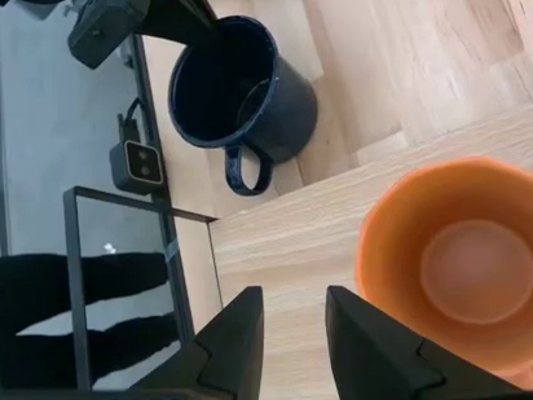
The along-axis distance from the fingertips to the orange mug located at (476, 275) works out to 12.1 centimeters.
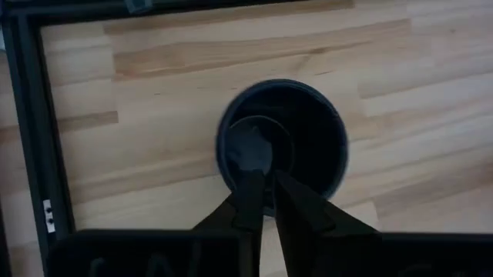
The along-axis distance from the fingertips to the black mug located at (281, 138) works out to 15.8 centimeters.
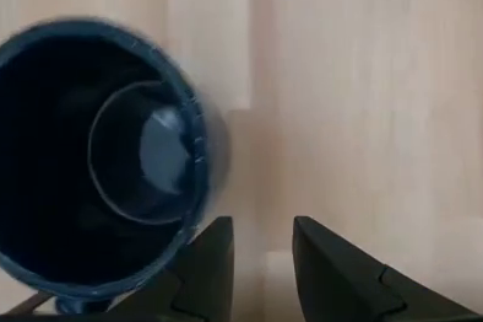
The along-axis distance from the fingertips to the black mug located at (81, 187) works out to 9.8 centimeters.
